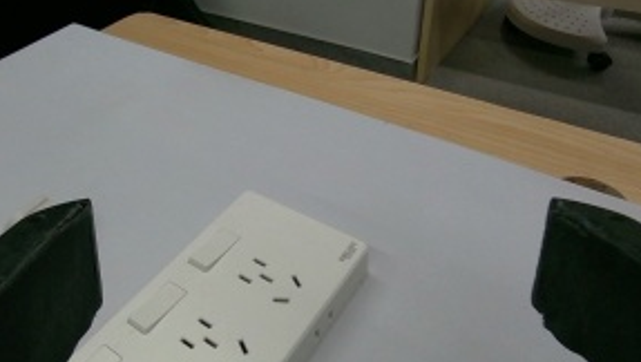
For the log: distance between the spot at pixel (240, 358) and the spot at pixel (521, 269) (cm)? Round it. About 17 cm
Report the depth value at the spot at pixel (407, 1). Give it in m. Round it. About 1.42 m
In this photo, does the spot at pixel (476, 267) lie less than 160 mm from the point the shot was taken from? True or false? False
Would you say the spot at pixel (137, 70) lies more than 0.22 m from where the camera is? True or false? True
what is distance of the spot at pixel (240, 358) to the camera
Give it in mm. About 215 mm
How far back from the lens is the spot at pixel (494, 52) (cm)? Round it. About 169 cm
